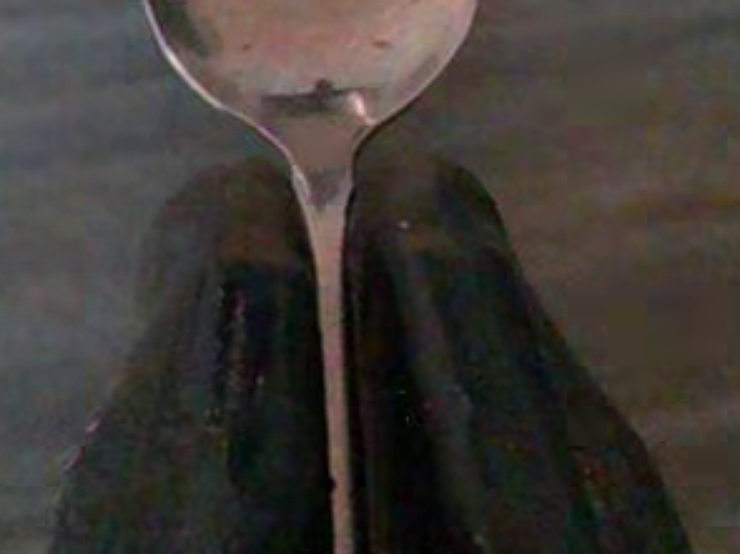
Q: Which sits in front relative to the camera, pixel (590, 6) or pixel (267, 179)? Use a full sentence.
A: In the depth comparison of pixel (590, 6) and pixel (267, 179), the closer one is pixel (267, 179).
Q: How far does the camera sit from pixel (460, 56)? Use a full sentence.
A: The distance from the camera to pixel (460, 56) is 13.3 centimeters.
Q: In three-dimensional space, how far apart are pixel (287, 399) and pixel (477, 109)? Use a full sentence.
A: Taking depth into account, pixel (287, 399) and pixel (477, 109) are 6.9 centimeters apart.
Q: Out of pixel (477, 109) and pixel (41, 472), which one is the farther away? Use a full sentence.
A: Between pixel (477, 109) and pixel (41, 472), the one lying at greater depth is pixel (477, 109).
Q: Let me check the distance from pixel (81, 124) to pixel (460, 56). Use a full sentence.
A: The actual distance between pixel (81, 124) and pixel (460, 56) is close to 5.0 centimeters.
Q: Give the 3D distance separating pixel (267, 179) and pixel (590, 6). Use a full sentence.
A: The direct distance between pixel (267, 179) and pixel (590, 6) works out to 6.3 centimeters.
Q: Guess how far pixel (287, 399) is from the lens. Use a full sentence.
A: In this image, the depth of pixel (287, 399) is roughly 6.8 centimeters.
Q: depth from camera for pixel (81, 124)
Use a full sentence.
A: From the lens, pixel (81, 124) is about 12.3 centimeters away.
